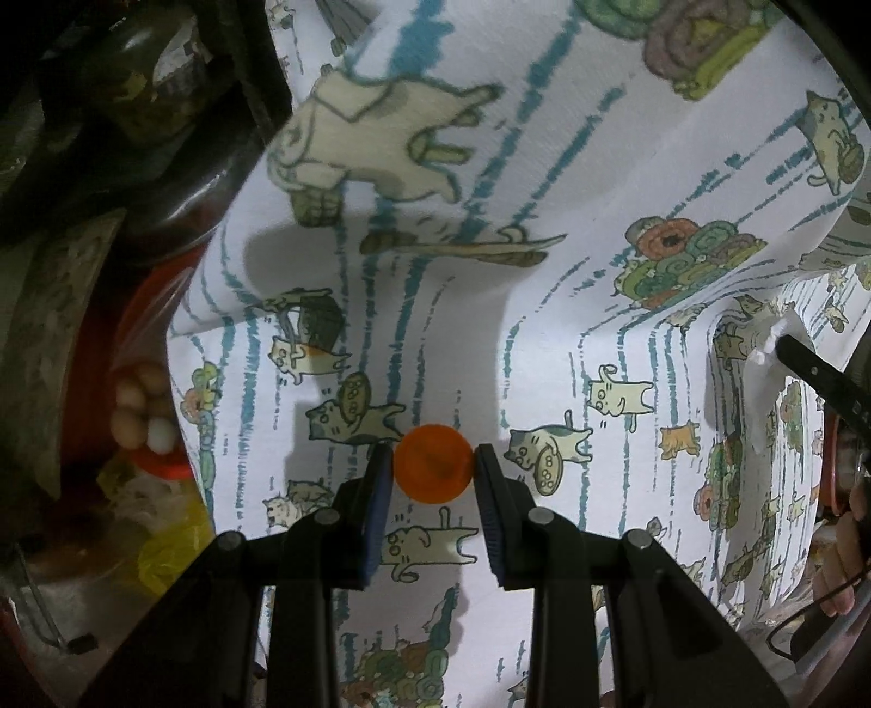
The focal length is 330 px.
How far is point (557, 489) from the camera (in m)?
0.164
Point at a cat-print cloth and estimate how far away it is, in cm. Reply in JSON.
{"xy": [524, 227], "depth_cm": 7.1}
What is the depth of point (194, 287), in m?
0.094
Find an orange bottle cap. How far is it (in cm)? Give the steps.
Position in the image: (434, 461)
Edge pixels: (433, 424), (433, 504)
Size in pixels = 504 - 424 = 80 px
Physical size ~ 3.0 cm
Distance = focal length * physical size / size in pixels = 330 * 3.0 / 80 = 12.4 cm
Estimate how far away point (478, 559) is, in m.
0.152
